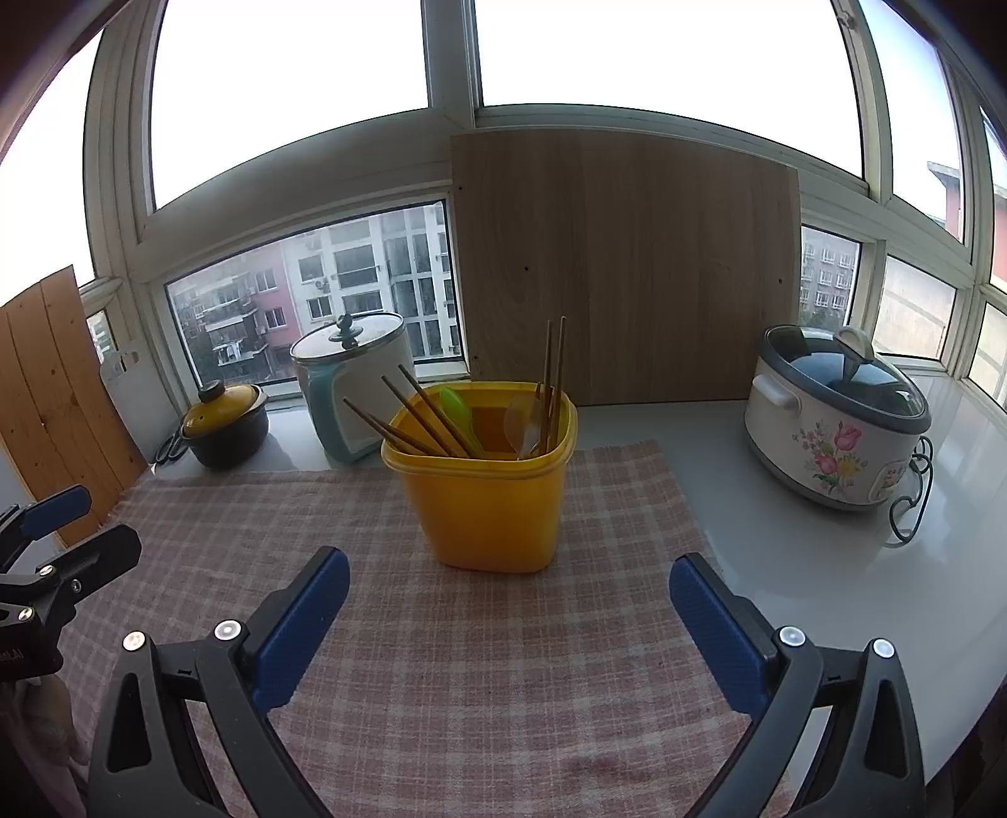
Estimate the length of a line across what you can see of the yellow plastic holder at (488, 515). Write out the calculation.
Actual size ≈ 17.3 cm
Edges: (455, 566), (490, 382)
Size in pixels = sqrt((490 - 455)^2 + (566 - 382)^2) = 187 px
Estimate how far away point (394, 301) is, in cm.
63.7
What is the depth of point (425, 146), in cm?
42.6
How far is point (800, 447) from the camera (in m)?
0.342
